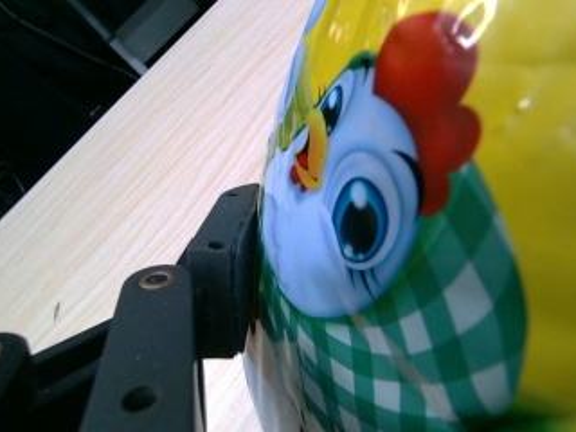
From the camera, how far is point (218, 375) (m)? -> 0.202 m
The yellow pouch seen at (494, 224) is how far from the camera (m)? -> 0.047 m
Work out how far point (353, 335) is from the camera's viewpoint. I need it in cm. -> 6.5 cm
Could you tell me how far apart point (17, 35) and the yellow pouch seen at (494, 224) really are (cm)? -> 189.5 cm
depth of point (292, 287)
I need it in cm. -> 7.6 cm
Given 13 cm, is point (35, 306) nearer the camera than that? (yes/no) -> no
